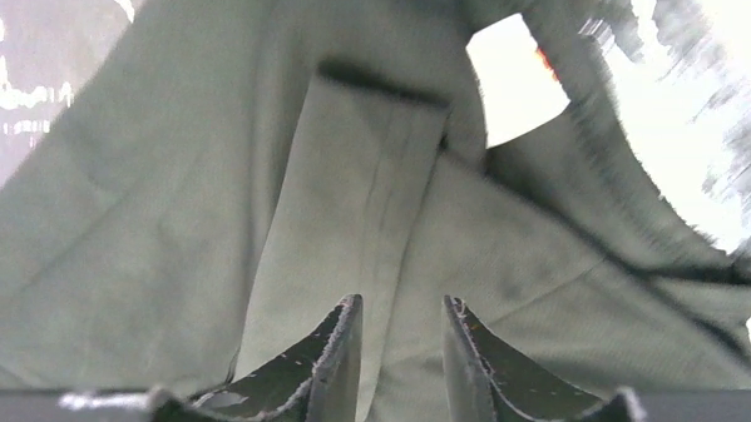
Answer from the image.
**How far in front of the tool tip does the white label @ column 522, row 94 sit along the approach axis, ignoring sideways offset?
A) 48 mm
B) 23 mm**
A

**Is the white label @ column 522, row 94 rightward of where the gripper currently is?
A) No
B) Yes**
B

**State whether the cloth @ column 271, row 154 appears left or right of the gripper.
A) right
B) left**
B

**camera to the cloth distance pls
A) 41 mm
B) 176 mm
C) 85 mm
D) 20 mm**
B

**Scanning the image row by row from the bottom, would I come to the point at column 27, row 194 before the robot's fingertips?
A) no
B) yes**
A

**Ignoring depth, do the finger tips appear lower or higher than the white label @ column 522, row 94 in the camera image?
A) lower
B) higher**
A

